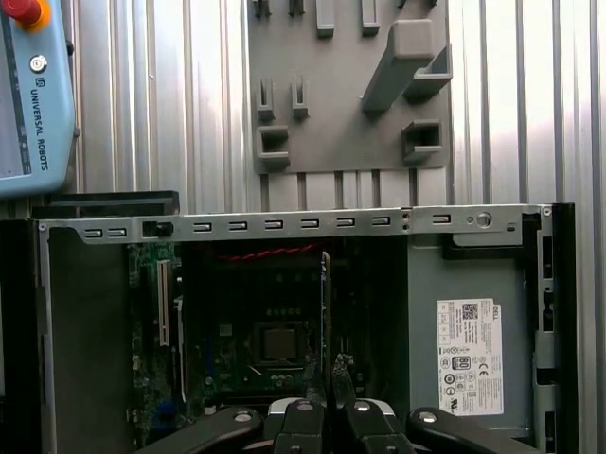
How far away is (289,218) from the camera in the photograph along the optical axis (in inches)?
9.11

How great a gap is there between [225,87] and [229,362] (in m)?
0.290

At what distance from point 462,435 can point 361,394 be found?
304 millimetres

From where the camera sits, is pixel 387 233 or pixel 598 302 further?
pixel 598 302

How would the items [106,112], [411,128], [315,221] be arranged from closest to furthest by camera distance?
[315,221] < [411,128] < [106,112]

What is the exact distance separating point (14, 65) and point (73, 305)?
25.1 centimetres

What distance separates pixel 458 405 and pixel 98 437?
29.6cm

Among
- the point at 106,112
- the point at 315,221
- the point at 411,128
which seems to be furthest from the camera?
the point at 106,112

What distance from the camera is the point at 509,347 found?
9.67 inches

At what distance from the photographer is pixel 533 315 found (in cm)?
23.9

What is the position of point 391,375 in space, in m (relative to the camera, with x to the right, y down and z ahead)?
(0.073, 0.116, 0.303)

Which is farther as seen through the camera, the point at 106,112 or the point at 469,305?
the point at 106,112

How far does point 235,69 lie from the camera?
398 millimetres

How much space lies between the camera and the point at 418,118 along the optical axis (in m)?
0.393

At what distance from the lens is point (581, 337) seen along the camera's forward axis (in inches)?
15.66

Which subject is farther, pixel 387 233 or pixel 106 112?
pixel 106 112

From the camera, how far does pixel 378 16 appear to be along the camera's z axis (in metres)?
0.389

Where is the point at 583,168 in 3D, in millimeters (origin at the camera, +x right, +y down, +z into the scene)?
(302, -68, 397)

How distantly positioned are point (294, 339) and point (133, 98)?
1.005 feet

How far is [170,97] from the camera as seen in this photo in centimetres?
39.9

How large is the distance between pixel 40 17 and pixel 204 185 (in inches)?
8.68

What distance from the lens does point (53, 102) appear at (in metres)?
0.362

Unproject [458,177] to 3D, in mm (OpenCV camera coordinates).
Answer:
(168, -59, 399)
